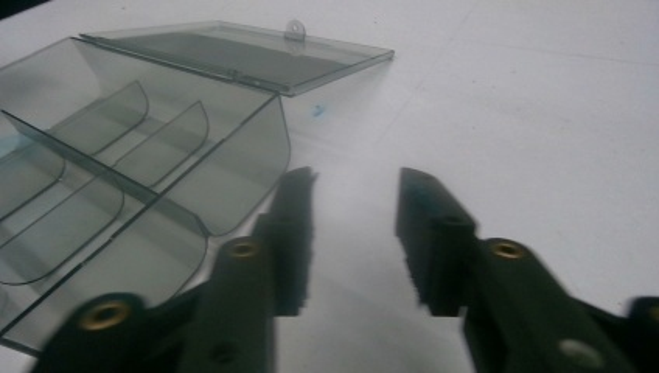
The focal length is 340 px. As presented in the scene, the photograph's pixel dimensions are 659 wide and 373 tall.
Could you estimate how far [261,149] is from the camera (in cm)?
15.2

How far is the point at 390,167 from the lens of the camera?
0.172m

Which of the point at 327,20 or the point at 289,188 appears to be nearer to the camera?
the point at 289,188

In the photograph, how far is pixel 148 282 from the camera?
0.123m

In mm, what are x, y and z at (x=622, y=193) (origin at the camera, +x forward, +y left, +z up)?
(148, -129, -3)

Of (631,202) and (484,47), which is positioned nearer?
(631,202)

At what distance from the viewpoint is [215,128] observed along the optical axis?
0.196 metres

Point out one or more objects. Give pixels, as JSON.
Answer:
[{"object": "box", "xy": [142, 173]}]

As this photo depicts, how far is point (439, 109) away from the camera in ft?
0.653

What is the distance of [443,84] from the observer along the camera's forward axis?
216mm

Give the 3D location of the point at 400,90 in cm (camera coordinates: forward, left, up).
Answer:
(21.6, -4.6, 6.1)

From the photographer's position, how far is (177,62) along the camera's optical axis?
0.178 metres

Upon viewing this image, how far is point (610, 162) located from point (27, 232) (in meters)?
0.288

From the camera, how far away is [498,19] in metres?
0.270

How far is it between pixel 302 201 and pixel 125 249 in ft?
0.214

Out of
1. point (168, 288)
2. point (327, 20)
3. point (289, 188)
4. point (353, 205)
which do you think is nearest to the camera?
point (289, 188)

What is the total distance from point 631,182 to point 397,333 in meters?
0.129

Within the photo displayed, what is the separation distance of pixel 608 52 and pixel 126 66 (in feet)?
1.023
